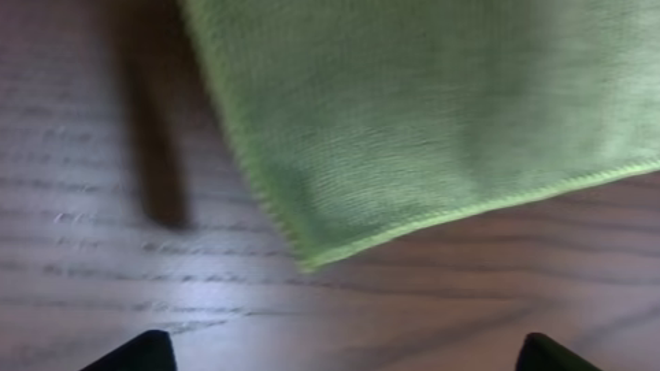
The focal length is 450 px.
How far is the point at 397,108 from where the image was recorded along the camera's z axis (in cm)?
11.9

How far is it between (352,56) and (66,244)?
87mm

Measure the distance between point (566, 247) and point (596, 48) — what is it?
6.5 cm

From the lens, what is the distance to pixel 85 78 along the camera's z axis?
10.2 centimetres

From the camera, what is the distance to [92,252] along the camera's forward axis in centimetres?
11.6

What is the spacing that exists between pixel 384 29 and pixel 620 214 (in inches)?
4.17

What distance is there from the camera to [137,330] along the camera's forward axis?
0.417 feet

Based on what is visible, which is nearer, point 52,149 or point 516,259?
point 52,149

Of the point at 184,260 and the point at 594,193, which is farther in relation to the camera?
the point at 594,193

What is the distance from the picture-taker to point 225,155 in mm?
115

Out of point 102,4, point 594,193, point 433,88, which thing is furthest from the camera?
point 594,193

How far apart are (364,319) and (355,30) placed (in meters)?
0.087

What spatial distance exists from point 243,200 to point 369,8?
58 millimetres

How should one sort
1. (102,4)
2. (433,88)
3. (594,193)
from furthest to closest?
1. (594,193)
2. (433,88)
3. (102,4)

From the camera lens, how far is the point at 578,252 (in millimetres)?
150

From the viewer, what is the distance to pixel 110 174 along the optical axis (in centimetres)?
11.1

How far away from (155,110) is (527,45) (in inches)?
3.87

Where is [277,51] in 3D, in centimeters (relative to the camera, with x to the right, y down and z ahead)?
(-1.2, -3.2, 10.7)

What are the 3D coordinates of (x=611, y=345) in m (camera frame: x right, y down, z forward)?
(0.112, 0.064, 0.171)

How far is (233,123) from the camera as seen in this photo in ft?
0.363

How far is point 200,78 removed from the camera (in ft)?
0.351

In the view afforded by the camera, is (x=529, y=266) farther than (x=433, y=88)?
Yes

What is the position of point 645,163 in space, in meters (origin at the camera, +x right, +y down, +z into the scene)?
(0.101, -0.007, 0.139)
